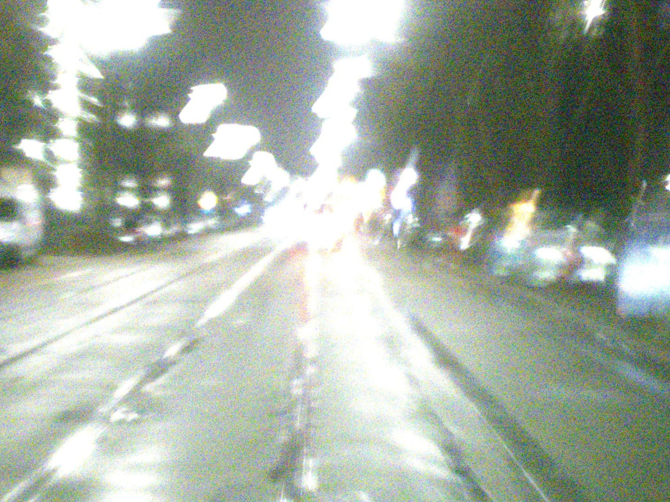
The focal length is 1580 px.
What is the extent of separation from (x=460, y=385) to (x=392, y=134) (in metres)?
60.4

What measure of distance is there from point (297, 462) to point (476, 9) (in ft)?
121

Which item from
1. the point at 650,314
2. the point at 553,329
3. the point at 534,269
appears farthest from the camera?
the point at 534,269

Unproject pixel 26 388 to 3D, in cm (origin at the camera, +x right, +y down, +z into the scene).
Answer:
(-265, 117, 1354)

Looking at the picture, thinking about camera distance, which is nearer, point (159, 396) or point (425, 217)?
point (159, 396)

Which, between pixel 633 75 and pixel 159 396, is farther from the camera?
pixel 633 75

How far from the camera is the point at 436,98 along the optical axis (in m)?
73.8

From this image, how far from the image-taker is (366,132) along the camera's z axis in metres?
74.4

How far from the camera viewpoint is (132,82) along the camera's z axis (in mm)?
71497

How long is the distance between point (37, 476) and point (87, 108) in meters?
63.6

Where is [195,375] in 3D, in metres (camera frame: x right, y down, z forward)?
(-1.35, 1.19, 15.19)

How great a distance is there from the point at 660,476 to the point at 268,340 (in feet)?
31.9

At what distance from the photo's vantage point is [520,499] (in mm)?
8715

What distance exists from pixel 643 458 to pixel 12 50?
3164 cm

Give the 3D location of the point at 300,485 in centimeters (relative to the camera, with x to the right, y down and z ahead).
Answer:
(-20, 130, 879)

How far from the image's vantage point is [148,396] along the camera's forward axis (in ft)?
41.5

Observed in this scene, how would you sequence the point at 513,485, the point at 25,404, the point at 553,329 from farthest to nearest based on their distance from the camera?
the point at 553,329 → the point at 25,404 → the point at 513,485

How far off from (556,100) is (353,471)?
39225mm

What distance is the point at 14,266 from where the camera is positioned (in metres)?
45.0

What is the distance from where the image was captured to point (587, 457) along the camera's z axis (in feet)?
32.8

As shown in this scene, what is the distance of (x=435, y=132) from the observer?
74040 mm

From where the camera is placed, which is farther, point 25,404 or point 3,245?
point 3,245

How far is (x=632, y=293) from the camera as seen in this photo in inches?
940
